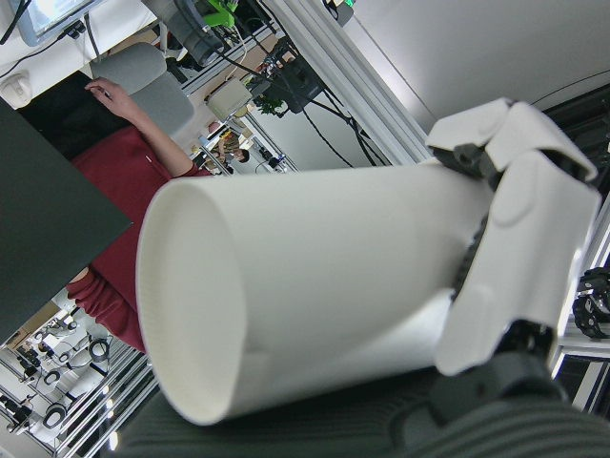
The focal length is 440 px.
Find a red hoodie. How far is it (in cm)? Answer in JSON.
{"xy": [121, 164], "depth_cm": 119.6}
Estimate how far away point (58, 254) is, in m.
0.560
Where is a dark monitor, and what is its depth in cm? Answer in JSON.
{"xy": [58, 221], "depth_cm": 56.3}
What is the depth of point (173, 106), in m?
2.143
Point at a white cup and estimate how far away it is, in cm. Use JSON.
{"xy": [293, 286], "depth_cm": 8.8}
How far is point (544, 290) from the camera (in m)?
0.086
